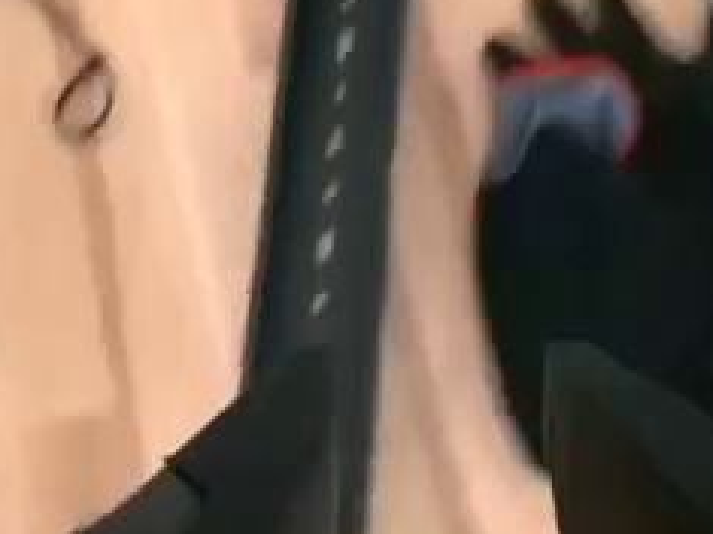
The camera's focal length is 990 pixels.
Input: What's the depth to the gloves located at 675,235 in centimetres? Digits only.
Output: 39.5
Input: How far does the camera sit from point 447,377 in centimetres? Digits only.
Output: 41.0
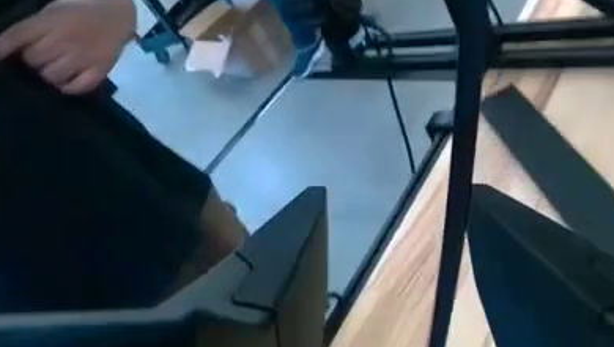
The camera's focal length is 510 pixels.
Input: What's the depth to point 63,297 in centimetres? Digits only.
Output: 54.6
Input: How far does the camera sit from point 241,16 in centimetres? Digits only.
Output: 258.7
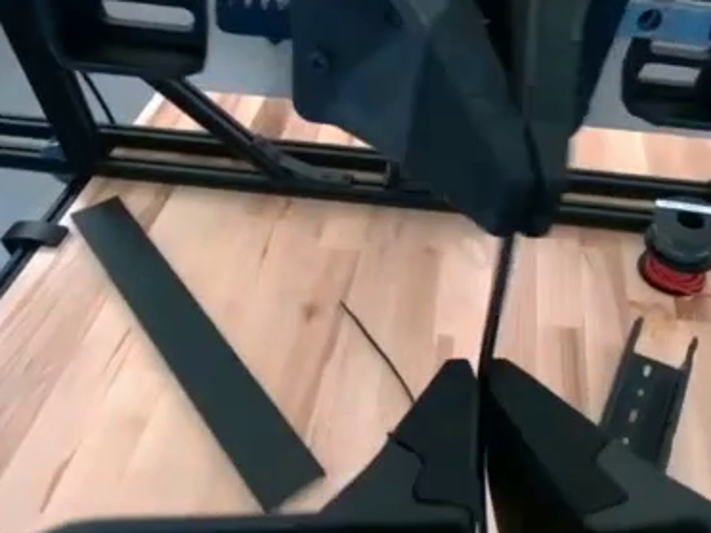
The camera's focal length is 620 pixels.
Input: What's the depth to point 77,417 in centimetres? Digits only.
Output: 51.0
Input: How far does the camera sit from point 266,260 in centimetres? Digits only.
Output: 61.8
